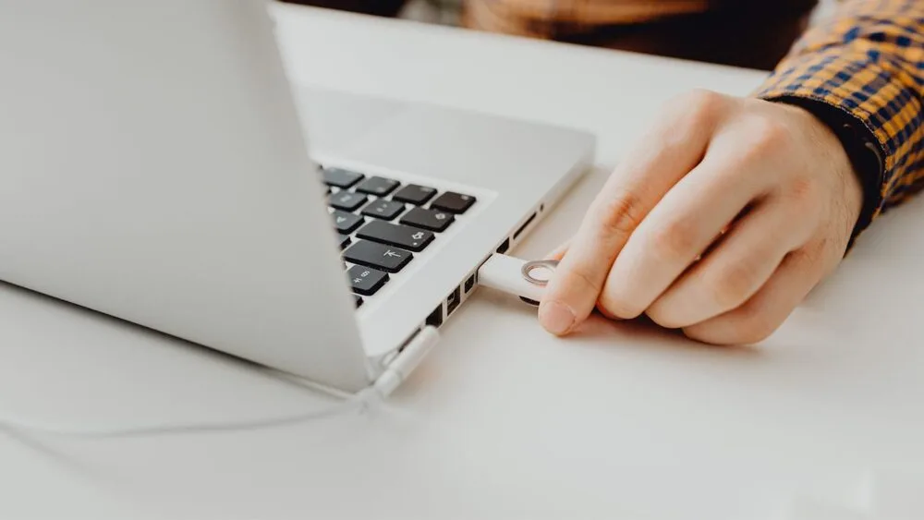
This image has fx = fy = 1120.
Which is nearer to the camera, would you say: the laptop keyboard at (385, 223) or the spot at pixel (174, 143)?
The spot at pixel (174, 143) is in front.

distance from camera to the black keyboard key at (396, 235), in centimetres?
It's about 44 centimetres away.

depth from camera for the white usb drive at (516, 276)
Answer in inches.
Looks like 17 inches.

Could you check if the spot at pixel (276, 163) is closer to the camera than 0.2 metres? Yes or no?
no

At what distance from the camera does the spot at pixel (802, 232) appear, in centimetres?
About 41 centimetres.

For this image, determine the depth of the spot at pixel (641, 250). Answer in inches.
About 16 inches.

